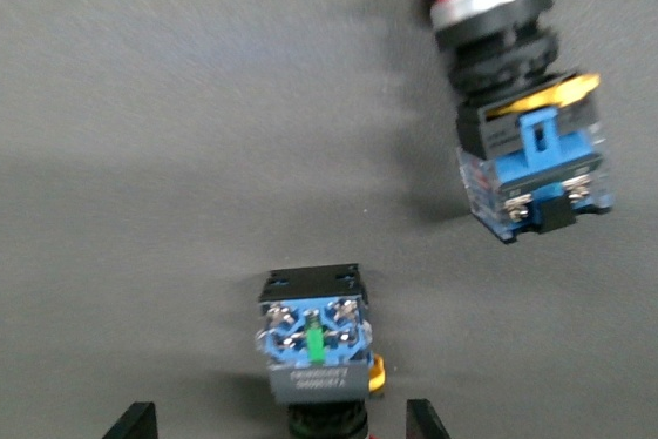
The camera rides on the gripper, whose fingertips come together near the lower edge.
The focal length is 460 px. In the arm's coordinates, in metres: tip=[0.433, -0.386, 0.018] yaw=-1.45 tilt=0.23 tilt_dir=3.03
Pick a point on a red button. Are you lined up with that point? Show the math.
Red button: pixel (318, 379)
Where the gripper would land: (283, 432)
Offset right in the image ≈ 0.013 m
Offset up in the image ≈ 0.026 m
Image right, in the arm's axes = (cos(yaw), sin(yaw)) = (cos(-1.45), sin(-1.45)) = (0.121, -0.993)
Image up, in the arm's axes = (-sin(yaw), cos(yaw)) = (0.993, 0.121)
Move = offset right × image right + offset up × image up = 0.013 × (0.121, -0.993) + 0.026 × (0.993, 0.121) = (0.027, -0.010) m
Target = tip + move = (0.433, -0.386) + (0.027, -0.010) = (0.460, -0.396) m
Distance to move = √(0.027² + (-0.010)²) = 0.029 m
Lined up (within 0.02 m)? 0.029 ≥ 0.02, so no
